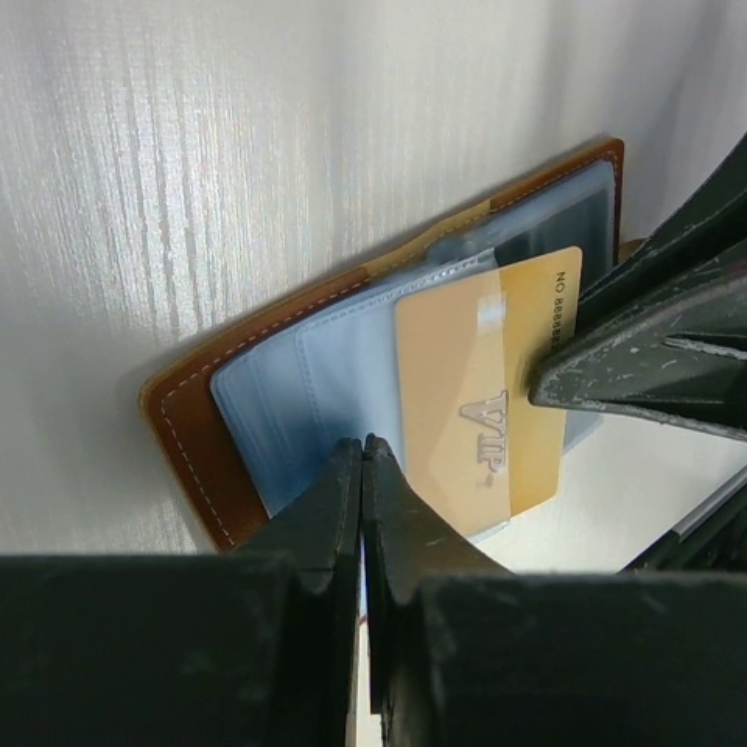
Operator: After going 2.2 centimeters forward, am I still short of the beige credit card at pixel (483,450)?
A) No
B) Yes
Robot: A
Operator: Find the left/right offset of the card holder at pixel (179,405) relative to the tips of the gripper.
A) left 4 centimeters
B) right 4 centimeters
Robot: A
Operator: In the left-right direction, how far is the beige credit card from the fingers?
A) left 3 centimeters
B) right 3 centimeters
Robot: B
